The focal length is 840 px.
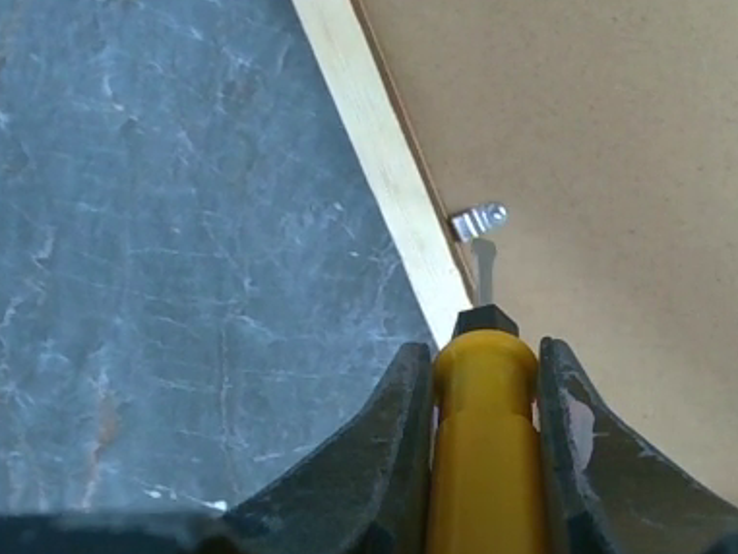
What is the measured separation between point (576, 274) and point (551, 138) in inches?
1.60

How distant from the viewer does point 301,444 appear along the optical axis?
0.298 m

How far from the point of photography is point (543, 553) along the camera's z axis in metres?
0.091

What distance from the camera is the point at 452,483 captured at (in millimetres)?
102

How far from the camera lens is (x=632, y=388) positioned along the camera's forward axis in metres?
0.247

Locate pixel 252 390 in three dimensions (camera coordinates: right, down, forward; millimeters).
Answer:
(-38, 38, 294)

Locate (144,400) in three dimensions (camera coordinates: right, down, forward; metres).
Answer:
(-0.076, 0.043, 0.308)

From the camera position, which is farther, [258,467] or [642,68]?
[258,467]

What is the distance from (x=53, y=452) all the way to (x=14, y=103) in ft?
0.422

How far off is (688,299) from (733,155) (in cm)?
4.4

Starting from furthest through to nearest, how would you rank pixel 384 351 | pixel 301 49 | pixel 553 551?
pixel 384 351
pixel 301 49
pixel 553 551

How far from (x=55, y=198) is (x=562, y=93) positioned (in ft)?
0.544

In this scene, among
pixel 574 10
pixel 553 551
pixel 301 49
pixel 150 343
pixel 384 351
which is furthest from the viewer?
pixel 150 343

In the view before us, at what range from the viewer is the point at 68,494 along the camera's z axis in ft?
1.097

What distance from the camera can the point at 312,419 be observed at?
0.293 metres

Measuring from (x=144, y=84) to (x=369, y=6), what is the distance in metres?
0.077

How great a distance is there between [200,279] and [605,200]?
0.438 feet

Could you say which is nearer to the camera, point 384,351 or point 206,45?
point 206,45

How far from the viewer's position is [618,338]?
24.2cm

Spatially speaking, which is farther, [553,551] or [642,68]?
[642,68]

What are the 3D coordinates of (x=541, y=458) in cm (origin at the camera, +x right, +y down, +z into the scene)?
(2.2, 2.3, 10.6)

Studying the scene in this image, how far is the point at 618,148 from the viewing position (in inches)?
8.67

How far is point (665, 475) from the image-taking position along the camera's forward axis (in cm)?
8.4
